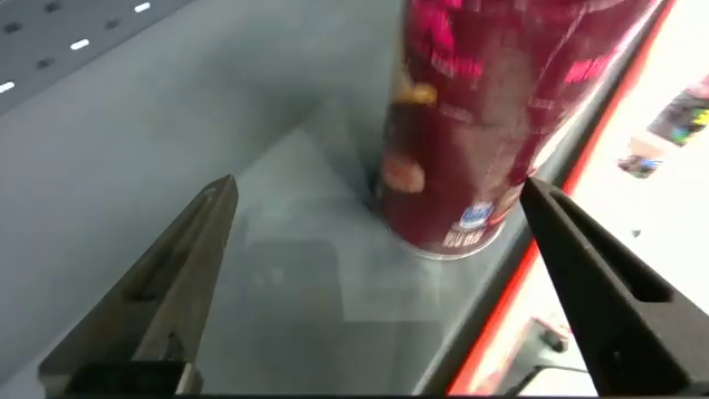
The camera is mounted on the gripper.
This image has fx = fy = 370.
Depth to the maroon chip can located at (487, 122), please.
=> The camera is separated from the maroon chip can located at (487, 122) by 4 in.
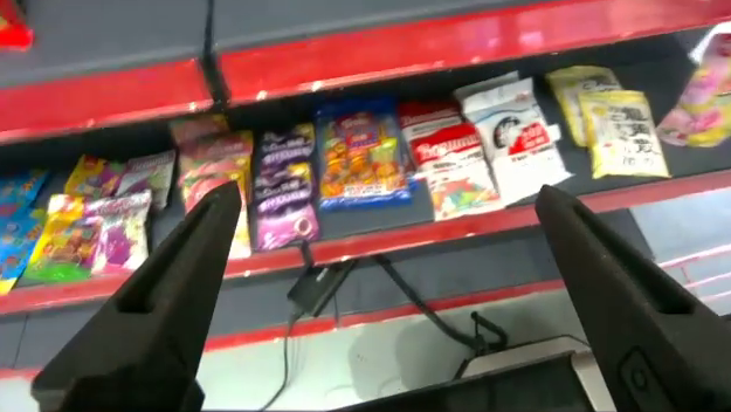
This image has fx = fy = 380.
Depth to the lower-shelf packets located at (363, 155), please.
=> The camera is separated from the lower-shelf packets located at (363, 155) by 27 in.
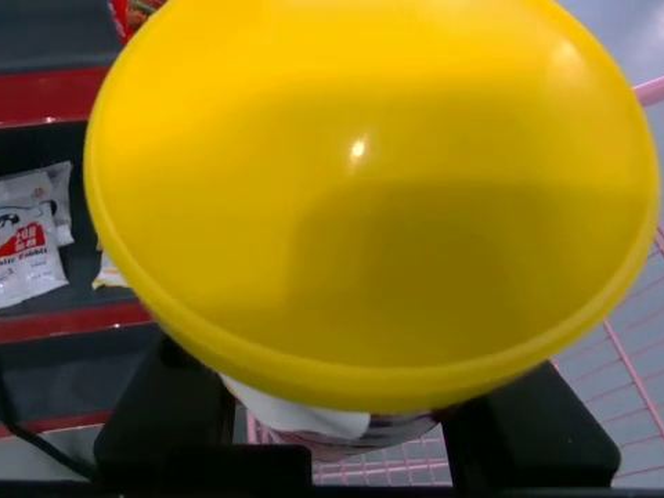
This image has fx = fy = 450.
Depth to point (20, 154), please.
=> The camera is separated from point (20, 154) by 29 in.
